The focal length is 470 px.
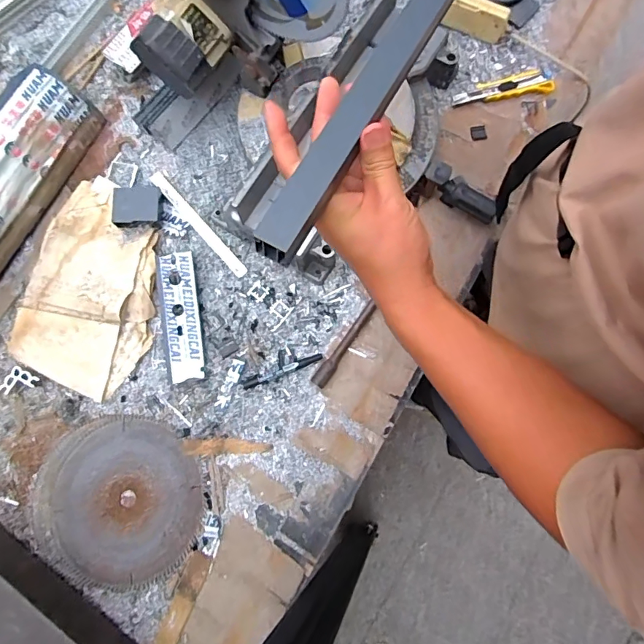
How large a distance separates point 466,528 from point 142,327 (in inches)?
41.41

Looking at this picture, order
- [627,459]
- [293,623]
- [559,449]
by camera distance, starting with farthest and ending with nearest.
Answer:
[293,623] > [559,449] > [627,459]

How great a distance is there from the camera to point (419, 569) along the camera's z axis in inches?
50.62

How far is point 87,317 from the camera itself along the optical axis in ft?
2.500

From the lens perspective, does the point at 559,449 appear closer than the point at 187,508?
Yes

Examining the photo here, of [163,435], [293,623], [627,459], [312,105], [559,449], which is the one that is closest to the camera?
[627,459]

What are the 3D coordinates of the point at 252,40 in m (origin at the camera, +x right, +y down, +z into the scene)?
(-0.103, -0.417, 0.657)

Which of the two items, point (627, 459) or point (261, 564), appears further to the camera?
point (261, 564)

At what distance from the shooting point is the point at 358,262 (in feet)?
1.158

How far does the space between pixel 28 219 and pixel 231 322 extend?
1.260 ft

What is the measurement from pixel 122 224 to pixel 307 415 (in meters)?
0.440

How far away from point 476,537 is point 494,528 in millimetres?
60

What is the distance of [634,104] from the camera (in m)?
0.294

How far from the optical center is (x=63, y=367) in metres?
0.765

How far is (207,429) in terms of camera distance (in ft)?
2.425

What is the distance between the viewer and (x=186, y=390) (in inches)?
29.79

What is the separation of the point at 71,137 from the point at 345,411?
640 mm

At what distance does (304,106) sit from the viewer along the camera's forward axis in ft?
2.175

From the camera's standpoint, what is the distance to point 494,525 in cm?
130.5

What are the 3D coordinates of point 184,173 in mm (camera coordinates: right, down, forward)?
(-241, -259, 789)

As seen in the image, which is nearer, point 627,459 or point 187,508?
point 627,459

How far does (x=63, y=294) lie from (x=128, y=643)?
52.6 centimetres

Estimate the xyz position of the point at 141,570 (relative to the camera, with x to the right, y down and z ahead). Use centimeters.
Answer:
(-26.8, 36.7, 71.4)
